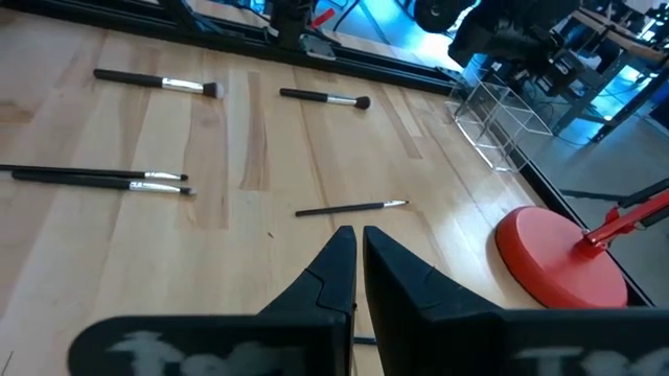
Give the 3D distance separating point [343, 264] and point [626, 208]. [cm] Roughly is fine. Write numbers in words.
forty-one centimetres
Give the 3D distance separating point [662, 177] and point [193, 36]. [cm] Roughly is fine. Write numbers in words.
four hundred seven centimetres
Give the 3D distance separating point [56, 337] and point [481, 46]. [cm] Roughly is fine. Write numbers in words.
fifty centimetres
